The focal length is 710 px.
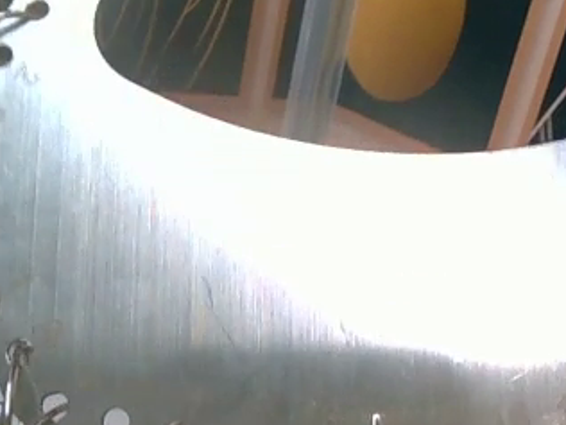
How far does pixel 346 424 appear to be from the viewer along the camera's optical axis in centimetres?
10.2

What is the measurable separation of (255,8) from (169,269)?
68.8 centimetres

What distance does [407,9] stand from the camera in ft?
2.41

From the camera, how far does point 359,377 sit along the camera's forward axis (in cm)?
10.4

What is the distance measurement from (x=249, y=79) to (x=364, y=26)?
0.14 m

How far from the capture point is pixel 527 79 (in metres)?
0.64

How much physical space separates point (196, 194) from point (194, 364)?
2.8cm

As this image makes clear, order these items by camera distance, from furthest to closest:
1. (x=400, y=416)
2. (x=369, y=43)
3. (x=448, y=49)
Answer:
(x=369, y=43)
(x=448, y=49)
(x=400, y=416)

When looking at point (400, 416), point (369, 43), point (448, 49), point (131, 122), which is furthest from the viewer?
point (369, 43)

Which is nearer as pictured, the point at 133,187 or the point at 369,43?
the point at 133,187

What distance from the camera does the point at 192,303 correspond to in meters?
0.11

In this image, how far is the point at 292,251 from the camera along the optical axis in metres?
0.11

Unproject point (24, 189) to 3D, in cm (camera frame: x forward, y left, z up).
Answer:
(12.0, 4.2, 0.3)

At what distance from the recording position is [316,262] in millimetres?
112

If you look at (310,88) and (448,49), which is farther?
(310,88)

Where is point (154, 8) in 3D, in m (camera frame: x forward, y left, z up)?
(0.700, 0.118, 0.190)

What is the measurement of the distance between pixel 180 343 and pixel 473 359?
0.04 m

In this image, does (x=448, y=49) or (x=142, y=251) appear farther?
(x=448, y=49)

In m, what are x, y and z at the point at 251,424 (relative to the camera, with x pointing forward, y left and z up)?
(0.105, 0.005, -0.032)

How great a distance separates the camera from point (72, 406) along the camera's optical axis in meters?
0.11

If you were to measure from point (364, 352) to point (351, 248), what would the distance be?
0.02 m

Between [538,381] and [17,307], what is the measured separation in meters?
0.08

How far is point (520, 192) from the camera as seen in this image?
114mm
